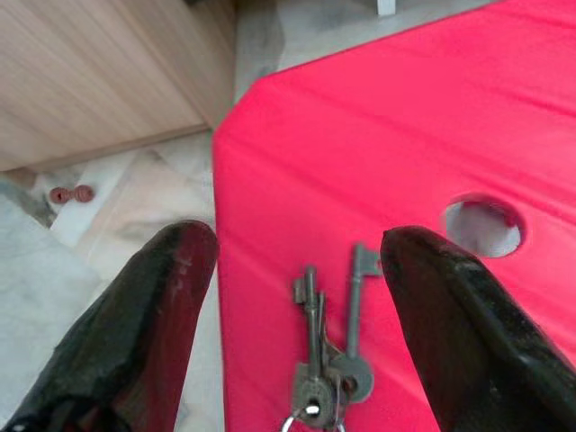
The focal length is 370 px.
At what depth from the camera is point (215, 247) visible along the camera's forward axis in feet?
0.355

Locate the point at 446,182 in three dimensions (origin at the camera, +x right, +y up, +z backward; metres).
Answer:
(0.076, 0.013, -0.173)

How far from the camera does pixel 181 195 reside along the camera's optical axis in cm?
77.6

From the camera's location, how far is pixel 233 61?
0.743 meters

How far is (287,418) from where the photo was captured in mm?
149

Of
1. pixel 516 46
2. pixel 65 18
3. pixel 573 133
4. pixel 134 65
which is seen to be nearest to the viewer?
pixel 573 133

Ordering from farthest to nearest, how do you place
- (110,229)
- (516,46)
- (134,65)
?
(110,229), (134,65), (516,46)

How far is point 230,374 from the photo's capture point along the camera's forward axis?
16.8 cm

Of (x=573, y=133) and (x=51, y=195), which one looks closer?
(x=573, y=133)

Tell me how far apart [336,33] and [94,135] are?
1.875 ft

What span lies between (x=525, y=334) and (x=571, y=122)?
0.156 metres

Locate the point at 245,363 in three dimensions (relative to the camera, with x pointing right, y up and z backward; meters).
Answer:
(-0.020, -0.072, -0.168)

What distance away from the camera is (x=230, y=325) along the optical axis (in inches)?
6.98

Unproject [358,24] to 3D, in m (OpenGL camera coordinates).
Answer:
(0.160, 0.413, -0.817)

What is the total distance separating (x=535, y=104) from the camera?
0.175 meters

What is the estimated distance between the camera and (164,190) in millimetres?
795

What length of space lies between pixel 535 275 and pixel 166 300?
0.148 meters

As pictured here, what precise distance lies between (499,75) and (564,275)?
0.105 metres

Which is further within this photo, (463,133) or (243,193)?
(243,193)

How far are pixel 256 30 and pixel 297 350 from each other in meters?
0.849

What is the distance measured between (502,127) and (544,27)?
64mm

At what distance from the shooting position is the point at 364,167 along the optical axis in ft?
0.622

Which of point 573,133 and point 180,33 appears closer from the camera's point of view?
point 573,133
